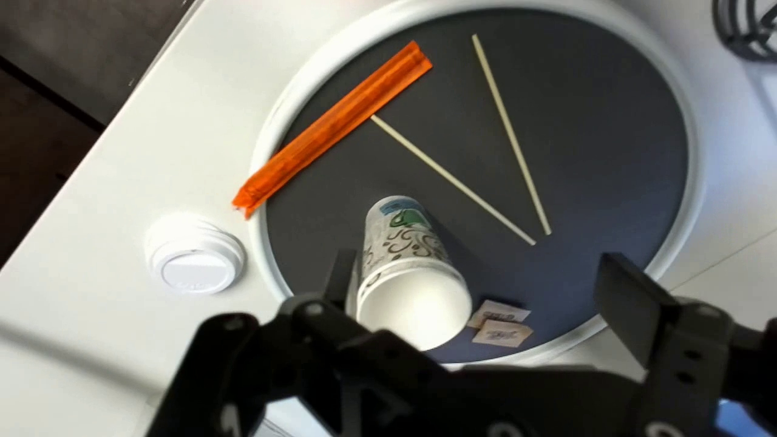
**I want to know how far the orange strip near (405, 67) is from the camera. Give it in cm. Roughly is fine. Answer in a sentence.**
The orange strip near (405, 67) sits 35cm from the camera.

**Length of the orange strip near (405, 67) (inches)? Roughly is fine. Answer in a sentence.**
The object referred to as the orange strip near (405, 67) is roughly 8in long.

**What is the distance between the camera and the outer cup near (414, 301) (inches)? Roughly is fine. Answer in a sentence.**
The distance between the lens and the outer cup near (414, 301) is 12in.

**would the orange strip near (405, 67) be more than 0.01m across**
yep

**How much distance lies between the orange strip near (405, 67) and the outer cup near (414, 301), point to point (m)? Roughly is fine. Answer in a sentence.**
As the crow flies, the orange strip near (405, 67) to the outer cup near (414, 301) is 0.18m.

